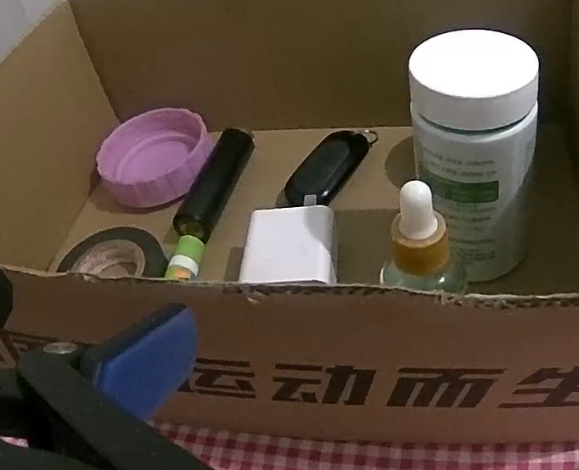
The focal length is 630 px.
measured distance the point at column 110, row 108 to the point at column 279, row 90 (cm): 12.1
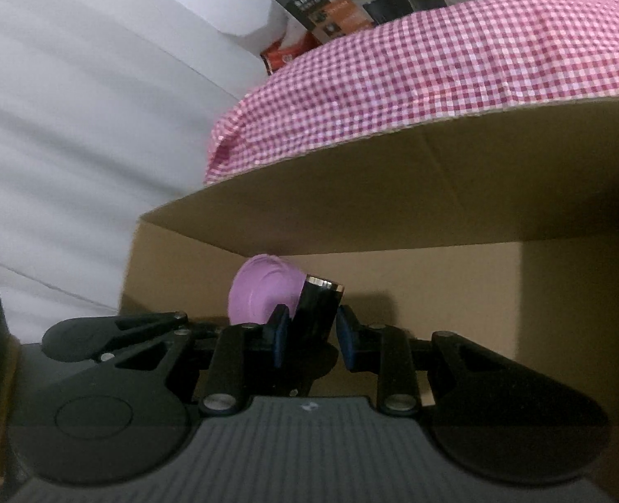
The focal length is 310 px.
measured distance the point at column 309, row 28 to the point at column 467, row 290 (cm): 97.2
